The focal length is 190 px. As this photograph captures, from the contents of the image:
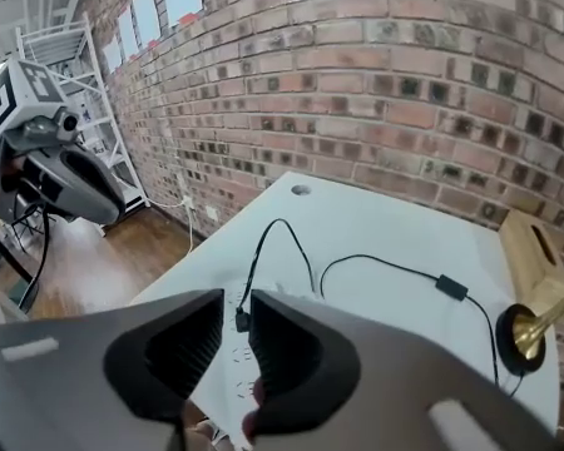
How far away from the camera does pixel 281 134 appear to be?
0.57 metres

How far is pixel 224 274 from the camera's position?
1.114 ft

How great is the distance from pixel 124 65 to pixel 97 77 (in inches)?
21.72

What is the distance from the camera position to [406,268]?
34.9 centimetres

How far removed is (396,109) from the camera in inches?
15.10

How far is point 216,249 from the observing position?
0.38 metres

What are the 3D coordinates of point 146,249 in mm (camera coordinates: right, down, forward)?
(-1091, 236, 1302)

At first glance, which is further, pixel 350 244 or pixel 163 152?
pixel 163 152

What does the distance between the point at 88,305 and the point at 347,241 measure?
1.65 meters

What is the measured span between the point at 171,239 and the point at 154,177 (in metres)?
0.55

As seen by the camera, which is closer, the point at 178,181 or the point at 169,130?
the point at 169,130

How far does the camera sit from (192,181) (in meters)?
1.00

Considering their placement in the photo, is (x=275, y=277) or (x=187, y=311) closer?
(x=187, y=311)

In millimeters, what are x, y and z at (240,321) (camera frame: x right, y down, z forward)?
(-53, 135, 250)

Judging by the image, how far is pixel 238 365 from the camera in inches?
9.14

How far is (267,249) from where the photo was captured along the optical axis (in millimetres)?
389

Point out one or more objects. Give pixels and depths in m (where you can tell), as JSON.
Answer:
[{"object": "wooden box", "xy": [534, 249]}, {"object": "black plug", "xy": [242, 321], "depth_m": 0.250}]

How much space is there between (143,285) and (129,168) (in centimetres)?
115.4
